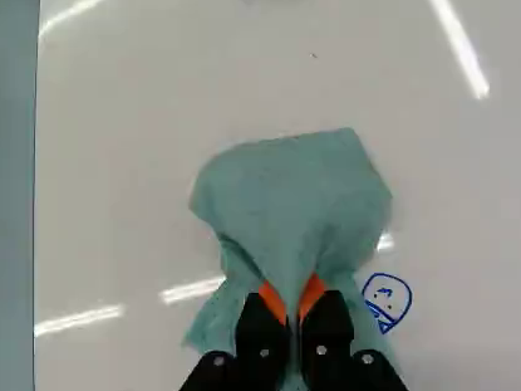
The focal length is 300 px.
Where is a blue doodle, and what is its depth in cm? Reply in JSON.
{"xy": [388, 302], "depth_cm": 21.9}
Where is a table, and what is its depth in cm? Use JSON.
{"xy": [505, 206], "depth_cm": 21.3}
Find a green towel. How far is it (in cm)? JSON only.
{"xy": [291, 186], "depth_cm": 20.8}
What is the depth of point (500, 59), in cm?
23.9
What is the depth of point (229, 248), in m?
0.206
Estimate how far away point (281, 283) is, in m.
0.166
